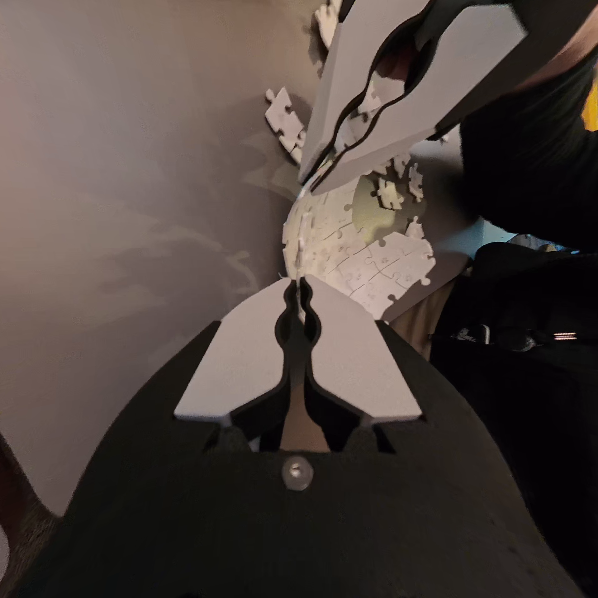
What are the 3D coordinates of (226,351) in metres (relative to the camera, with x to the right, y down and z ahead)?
(-0.024, 0.017, 0.081)

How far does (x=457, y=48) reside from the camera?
10.2cm

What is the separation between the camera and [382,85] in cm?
24.7

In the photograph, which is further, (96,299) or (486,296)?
(486,296)

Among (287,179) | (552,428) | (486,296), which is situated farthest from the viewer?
(486,296)

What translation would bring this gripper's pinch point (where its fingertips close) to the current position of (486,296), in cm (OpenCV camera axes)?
(22.6, 0.7, 16.0)

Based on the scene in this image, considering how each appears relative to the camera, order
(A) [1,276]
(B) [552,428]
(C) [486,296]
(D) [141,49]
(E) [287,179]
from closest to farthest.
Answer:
(A) [1,276]
(D) [141,49]
(E) [287,179]
(B) [552,428]
(C) [486,296]

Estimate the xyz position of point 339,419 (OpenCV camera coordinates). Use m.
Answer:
(0.011, 0.032, 0.067)

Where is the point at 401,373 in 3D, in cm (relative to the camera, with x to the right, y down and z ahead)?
(3.0, 2.2, 7.4)

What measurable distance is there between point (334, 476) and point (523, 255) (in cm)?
38.8

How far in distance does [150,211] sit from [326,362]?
0.381 ft

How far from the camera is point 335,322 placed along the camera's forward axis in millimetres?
93

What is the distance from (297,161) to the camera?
0.589ft

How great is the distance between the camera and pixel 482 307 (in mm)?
301

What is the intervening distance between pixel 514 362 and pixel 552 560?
0.253m

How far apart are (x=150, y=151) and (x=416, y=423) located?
0.529 feet

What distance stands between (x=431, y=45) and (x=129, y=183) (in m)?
0.148

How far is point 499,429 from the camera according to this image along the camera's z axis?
239 millimetres

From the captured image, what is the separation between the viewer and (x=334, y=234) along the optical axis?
17.2 centimetres

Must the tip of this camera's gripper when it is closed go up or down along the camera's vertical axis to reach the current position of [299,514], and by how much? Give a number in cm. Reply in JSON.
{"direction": "down", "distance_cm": 4.8}

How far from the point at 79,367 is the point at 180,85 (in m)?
0.151

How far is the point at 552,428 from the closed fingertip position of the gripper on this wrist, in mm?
247

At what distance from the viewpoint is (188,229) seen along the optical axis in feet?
0.451

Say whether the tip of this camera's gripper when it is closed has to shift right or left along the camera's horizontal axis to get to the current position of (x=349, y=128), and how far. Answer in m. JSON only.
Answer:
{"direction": "right", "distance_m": 0.043}

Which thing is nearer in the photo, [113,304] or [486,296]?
[113,304]

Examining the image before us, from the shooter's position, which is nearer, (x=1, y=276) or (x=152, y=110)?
(x=1, y=276)

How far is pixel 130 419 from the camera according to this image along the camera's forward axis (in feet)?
0.204
